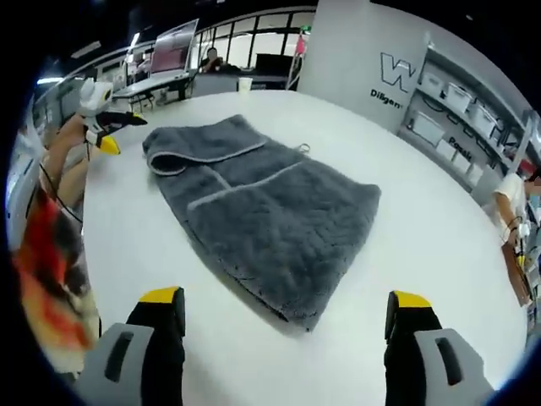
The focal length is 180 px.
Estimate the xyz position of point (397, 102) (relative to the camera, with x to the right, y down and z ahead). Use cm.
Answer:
(161.2, -147.9, 172.2)

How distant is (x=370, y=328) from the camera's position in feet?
0.46

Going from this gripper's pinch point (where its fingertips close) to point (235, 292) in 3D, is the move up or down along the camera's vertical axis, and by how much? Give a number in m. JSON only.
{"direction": "down", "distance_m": 0.022}

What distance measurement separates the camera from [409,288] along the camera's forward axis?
0.18m

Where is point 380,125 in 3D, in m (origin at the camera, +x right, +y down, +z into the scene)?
(1.447, -1.222, 2.065)

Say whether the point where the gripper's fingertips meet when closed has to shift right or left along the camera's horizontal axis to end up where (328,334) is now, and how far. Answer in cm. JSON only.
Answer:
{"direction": "right", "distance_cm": 3.5}

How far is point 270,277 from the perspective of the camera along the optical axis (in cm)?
13.8

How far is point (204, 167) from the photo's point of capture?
0.862 ft

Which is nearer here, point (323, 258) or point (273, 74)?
point (323, 258)

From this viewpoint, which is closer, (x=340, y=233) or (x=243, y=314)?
(x=243, y=314)

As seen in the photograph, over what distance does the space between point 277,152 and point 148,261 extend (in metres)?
0.28

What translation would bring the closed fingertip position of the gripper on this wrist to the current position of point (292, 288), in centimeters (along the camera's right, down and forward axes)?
(-0.2, 0.7, 0.5)

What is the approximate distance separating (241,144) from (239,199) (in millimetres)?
182

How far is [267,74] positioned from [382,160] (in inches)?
104.10

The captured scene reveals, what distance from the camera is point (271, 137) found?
395 millimetres

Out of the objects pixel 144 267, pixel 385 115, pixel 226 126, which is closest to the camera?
pixel 144 267

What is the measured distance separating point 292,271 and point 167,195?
19.7 cm

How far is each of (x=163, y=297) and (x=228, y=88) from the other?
2.53m

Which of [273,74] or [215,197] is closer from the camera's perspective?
[215,197]

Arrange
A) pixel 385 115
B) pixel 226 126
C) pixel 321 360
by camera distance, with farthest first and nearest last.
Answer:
pixel 385 115, pixel 226 126, pixel 321 360

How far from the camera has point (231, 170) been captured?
0.891 ft

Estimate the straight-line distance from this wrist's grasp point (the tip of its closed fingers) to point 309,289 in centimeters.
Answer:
1.6

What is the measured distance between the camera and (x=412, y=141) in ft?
5.45

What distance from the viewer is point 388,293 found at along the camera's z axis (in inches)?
6.80

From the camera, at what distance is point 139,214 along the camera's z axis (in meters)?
0.19

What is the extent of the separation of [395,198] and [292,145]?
0.25 meters

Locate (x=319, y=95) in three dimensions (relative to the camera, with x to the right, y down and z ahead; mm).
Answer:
(599, -1769, 2283)
